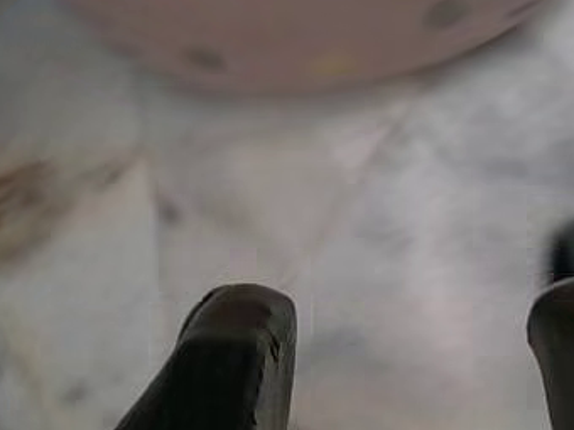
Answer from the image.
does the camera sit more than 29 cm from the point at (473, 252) Yes.
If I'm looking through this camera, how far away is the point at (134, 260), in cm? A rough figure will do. Approximately 72 cm.
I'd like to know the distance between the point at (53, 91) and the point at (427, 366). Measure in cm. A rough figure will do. Approximately 50 cm.
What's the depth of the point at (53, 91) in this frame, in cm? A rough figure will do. Approximately 79 cm.
